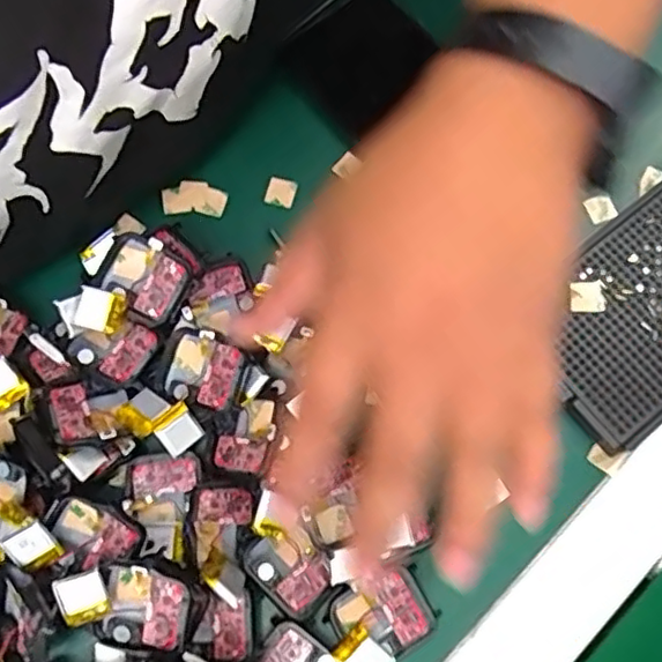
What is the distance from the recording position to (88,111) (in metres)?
0.274

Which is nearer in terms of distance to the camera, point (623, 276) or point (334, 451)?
point (334, 451)

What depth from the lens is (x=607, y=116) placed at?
0.229 m

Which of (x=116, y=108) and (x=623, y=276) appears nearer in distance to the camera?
(x=116, y=108)

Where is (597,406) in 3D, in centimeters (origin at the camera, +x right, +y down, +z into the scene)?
(13.1, 3.7, 34.8)

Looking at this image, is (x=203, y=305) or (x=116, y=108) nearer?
(x=116, y=108)

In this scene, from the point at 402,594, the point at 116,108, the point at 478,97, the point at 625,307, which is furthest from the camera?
the point at 625,307

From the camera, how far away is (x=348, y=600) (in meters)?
0.331

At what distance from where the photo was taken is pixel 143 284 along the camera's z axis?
1.137 feet

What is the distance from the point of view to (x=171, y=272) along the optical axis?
346 millimetres

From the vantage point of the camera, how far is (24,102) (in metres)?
0.247

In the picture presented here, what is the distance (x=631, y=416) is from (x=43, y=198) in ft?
0.966

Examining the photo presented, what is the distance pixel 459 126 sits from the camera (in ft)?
0.767

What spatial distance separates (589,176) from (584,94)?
3.1cm

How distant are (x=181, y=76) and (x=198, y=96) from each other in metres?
0.017

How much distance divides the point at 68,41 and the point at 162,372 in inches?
6.35

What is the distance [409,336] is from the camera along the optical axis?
0.756ft

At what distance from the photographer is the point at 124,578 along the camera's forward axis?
1.019 feet

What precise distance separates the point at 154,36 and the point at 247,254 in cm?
14.0

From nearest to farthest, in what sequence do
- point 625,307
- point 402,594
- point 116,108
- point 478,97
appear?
1. point 478,97
2. point 116,108
3. point 402,594
4. point 625,307

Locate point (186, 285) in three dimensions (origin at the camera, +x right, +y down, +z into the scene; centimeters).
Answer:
(-7.2, -2.2, 34.9)

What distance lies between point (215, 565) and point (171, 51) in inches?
8.59

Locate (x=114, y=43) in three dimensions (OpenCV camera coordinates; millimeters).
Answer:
(-79, -106, 255)
